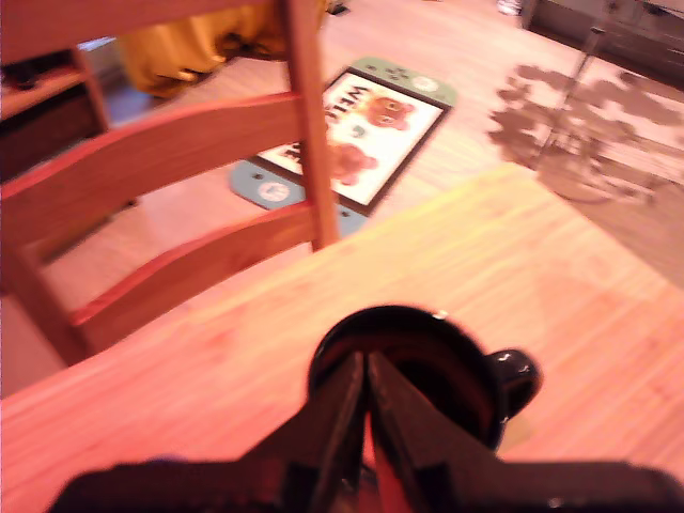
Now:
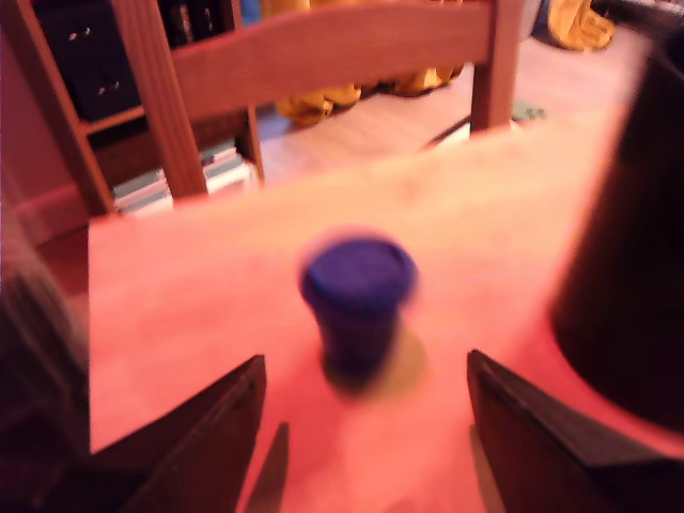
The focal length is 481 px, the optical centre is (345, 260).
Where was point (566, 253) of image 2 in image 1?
hidden
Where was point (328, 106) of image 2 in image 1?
[189, 77]
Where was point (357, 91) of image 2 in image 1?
[217, 58]
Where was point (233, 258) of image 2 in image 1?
[74, 443]
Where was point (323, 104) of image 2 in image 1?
[183, 75]
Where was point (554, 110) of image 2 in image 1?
[412, 68]
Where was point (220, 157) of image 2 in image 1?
hidden
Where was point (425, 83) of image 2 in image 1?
hidden
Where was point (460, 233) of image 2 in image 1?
[254, 385]
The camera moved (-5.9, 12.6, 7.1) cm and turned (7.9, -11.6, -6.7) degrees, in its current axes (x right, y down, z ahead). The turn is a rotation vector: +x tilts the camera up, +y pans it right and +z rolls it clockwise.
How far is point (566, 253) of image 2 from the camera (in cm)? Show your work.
Match in image 1: hidden, so can't triangulate
Depth: about 20.8 cm
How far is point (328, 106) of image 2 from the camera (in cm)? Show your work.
Match in image 1: (189, 77)
Lens distortion: small
Without the rotation = (189, 77) rotated by (-7.9, 11.6, 6.7) degrees = (312, 145)
Disparity in y = 145 - 106 = 39 px
Pixels from centre = 145 - 260 = -115 px
Depth = (focal length * move down - pixels from centre * move ahead) / disparity = (481 * 12.6 - (-115) * 7.1) / 39 = (6060.6 - (-816.5)) / 39 = 6877.1 / 39 = 176.3 cm
